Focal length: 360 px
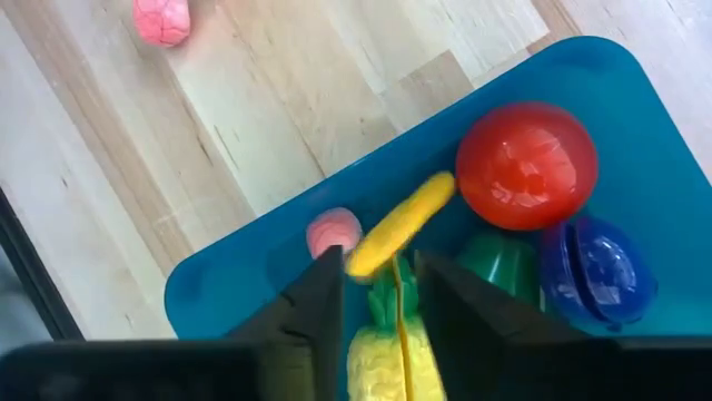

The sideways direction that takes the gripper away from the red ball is left.
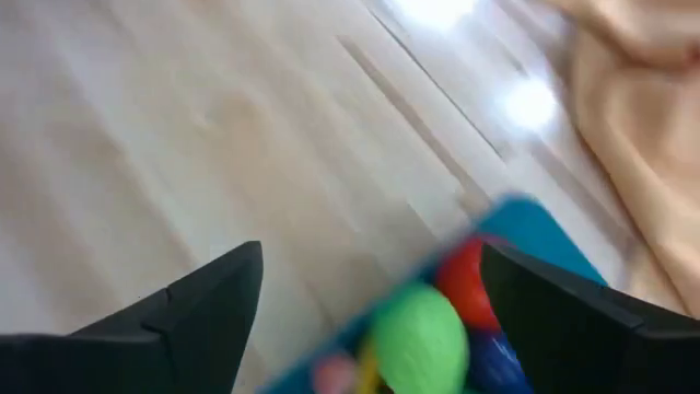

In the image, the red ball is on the right.
